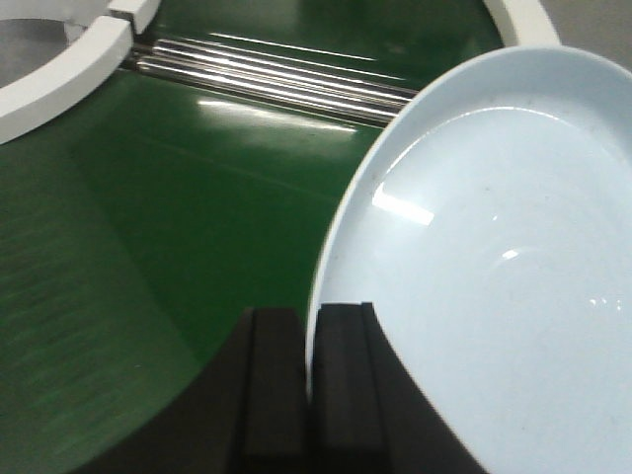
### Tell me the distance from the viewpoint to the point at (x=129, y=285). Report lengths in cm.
About 42.1 cm

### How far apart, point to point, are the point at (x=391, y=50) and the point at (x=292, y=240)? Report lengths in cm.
About 36.9 cm

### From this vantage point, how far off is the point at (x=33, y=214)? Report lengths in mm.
About 459 mm

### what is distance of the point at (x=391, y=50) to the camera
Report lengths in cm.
About 69.2 cm

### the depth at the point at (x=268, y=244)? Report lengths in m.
About 0.458 m

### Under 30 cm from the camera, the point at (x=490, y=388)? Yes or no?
Yes

